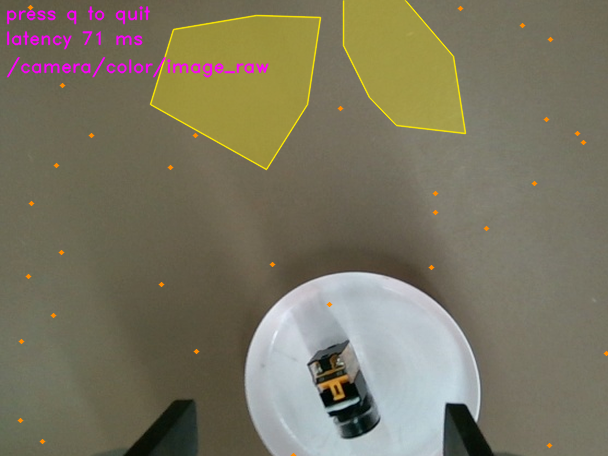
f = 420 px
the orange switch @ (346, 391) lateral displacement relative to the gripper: Right 0.3 inches.
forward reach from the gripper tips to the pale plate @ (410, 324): 6.2 inches.
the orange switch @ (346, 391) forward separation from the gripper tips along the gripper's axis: 5.4 inches.
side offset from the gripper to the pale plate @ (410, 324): Right 2.2 inches.
